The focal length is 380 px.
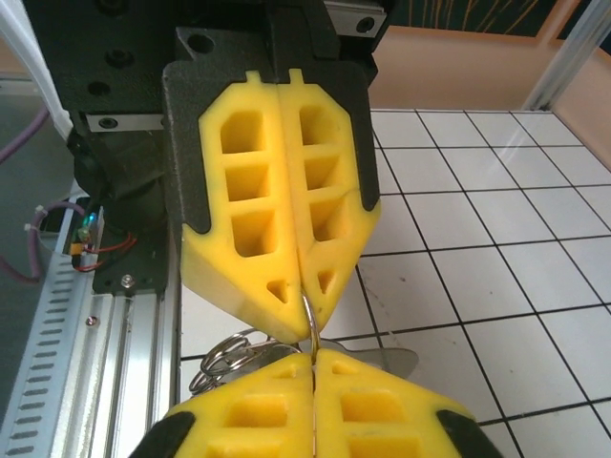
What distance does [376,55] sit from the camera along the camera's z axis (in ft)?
2.19

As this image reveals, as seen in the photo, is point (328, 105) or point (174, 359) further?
point (174, 359)

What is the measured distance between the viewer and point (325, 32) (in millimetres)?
97

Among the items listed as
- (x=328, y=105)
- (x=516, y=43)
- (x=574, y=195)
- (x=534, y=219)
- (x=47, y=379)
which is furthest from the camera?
(x=516, y=43)

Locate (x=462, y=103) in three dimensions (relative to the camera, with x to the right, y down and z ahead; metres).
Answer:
(0.325, -0.267, 0.774)

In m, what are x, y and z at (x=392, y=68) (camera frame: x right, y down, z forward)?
(0.161, -0.302, 0.688)

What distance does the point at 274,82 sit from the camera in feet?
0.30

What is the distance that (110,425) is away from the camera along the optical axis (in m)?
0.31

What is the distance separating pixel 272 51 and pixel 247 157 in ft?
0.09

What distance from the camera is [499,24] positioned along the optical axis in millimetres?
663

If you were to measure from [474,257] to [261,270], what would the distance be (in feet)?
1.49

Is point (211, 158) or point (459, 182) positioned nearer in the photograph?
point (211, 158)

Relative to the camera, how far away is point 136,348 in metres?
0.35

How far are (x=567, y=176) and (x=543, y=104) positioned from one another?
26.3cm

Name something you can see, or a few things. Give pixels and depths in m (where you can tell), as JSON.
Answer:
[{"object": "pale silver key", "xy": [384, 361], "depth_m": 0.378}, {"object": "keyring", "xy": [312, 324]}]

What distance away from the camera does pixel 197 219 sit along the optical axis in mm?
80

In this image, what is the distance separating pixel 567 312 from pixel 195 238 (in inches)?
19.91

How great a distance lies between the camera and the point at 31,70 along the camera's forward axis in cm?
31.1
